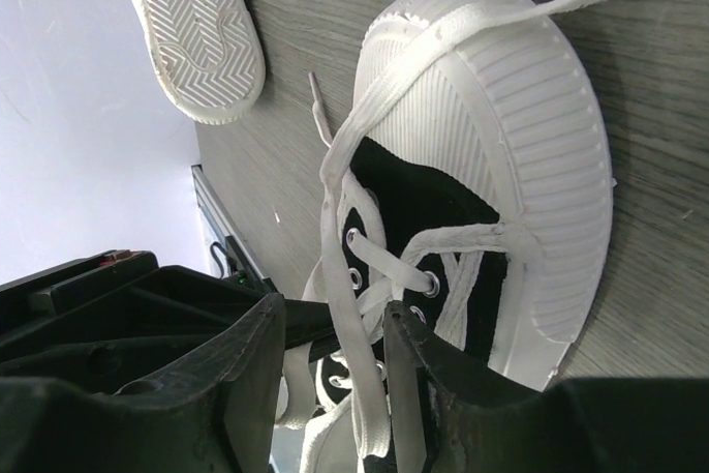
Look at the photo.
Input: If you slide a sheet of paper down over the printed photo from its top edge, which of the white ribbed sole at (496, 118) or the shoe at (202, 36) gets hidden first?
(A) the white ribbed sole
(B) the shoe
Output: B
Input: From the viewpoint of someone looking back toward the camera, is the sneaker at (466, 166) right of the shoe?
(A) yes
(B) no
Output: B
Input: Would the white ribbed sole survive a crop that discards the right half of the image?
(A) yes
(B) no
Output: B
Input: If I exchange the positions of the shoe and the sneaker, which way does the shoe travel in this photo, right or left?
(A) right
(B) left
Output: A
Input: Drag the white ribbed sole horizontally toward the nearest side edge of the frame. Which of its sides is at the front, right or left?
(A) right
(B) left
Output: A
